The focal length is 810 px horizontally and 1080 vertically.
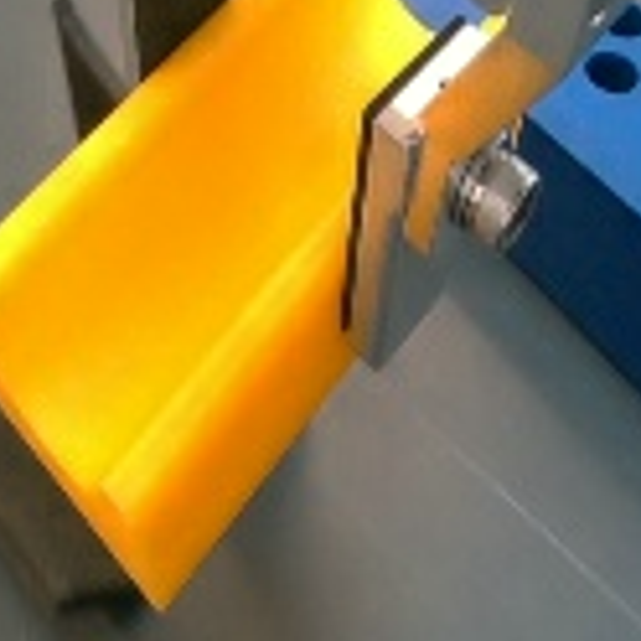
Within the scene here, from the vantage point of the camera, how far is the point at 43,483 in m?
0.250

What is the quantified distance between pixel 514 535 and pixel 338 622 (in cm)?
6.2

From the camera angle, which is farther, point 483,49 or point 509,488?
point 509,488

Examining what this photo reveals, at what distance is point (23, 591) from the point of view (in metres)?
0.248

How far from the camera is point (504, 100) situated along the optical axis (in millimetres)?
121

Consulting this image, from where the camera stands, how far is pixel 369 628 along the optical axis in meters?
0.248

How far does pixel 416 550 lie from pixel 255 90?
14.2cm

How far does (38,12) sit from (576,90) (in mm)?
259

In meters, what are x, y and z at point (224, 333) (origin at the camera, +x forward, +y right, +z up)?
(0.143, -0.017, -0.002)

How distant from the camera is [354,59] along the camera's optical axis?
0.568ft

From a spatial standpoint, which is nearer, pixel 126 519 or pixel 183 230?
pixel 126 519

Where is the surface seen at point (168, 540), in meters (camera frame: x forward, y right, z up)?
(0.134, -0.026, -0.028)

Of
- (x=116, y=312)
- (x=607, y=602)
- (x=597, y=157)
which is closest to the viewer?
(x=116, y=312)

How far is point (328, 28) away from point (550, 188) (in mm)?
147

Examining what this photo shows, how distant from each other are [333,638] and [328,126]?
0.130 meters

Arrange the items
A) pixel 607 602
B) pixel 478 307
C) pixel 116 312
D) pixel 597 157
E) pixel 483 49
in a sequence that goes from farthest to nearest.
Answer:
pixel 478 307, pixel 597 157, pixel 607 602, pixel 116 312, pixel 483 49

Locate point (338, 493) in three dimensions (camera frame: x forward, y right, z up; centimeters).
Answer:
(27.1, 0.6, -4.4)

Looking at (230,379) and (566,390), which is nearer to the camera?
(230,379)

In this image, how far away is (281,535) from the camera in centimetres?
26.2

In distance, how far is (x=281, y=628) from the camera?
0.247 metres

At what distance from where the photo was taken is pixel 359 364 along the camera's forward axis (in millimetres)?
297

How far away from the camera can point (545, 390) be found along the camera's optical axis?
295 millimetres

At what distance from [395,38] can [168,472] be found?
0.090 m
